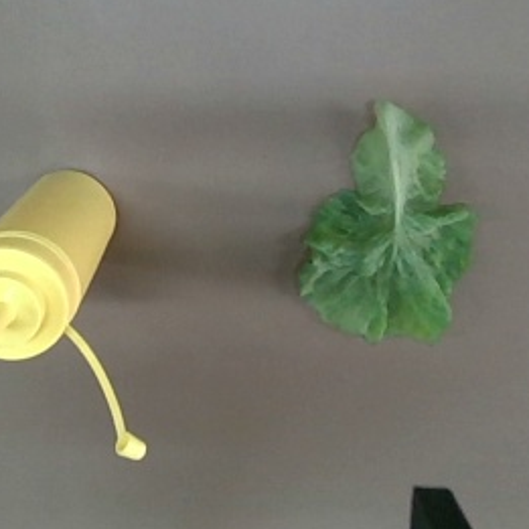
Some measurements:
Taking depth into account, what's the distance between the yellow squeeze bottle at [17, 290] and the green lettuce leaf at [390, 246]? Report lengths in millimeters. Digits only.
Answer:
257
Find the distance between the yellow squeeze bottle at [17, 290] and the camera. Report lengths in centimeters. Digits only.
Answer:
38.2
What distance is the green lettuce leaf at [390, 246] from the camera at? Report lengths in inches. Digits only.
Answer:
20.9
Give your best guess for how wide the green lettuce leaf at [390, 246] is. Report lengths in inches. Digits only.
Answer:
4.2
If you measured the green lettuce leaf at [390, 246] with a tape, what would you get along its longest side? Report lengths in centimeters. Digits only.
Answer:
15.0
